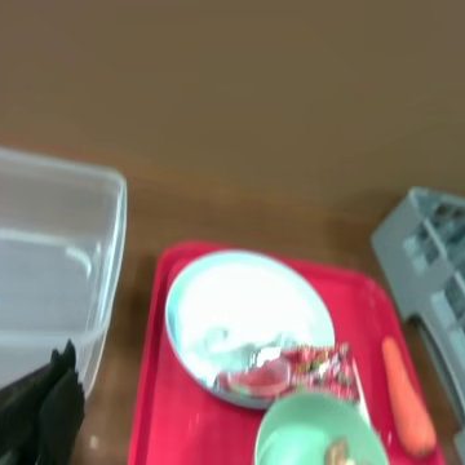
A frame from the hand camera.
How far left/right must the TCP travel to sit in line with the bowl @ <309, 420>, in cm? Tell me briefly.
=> Should be 2.5 centimetres right.
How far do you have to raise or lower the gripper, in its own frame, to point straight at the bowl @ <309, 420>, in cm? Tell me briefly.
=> Approximately 24.8 centimetres down.
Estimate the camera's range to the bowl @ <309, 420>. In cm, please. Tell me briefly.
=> The depth is 38.2 centimetres.
